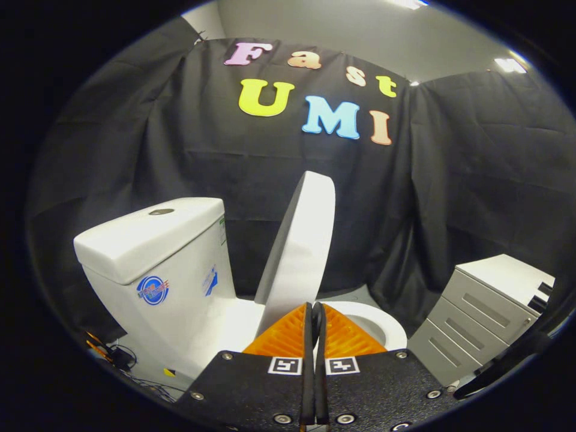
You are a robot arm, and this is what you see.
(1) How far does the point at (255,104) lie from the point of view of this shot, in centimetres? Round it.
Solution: 94
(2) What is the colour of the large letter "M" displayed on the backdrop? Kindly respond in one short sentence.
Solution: The letter "M" is light blue.
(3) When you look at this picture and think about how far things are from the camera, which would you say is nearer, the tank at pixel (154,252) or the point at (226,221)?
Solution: tank at pixel (154,252)
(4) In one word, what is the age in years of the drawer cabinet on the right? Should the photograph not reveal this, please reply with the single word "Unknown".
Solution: Unknown
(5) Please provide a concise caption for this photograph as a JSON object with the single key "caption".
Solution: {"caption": "A fisheye view from a gripper facing a toilet, with a drawer cabinet to the right and letters on a curtain behind."}
